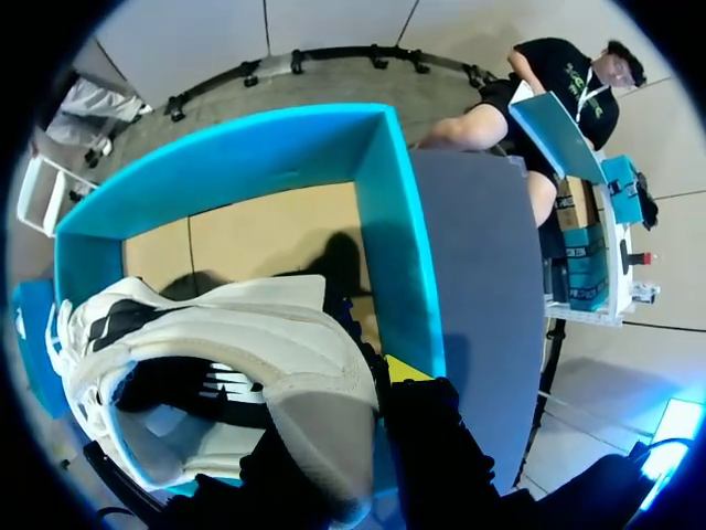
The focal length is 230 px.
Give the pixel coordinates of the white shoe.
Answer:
(222, 353)

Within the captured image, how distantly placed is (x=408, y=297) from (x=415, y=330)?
0.080ft

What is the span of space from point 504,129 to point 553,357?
5.712ft

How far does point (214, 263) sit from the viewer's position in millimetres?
227

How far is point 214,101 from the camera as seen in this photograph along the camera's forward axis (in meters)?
0.877

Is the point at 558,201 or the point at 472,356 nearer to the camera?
the point at 472,356

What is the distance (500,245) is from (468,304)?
0.106 m

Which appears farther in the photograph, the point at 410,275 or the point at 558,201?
the point at 558,201

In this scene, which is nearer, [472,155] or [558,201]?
[472,155]

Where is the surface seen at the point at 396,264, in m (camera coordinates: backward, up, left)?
(-0.173, 0.005, -0.021)

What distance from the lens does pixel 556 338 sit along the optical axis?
50.13 inches

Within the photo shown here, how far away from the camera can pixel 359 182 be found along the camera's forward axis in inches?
9.32

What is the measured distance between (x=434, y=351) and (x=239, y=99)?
152.4cm

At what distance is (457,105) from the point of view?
4.018 ft

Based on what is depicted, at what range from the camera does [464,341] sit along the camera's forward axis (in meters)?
0.298

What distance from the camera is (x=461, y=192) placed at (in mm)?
301

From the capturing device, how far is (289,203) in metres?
0.245

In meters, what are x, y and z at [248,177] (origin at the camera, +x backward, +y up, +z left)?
(-0.185, 0.089, 0.112)
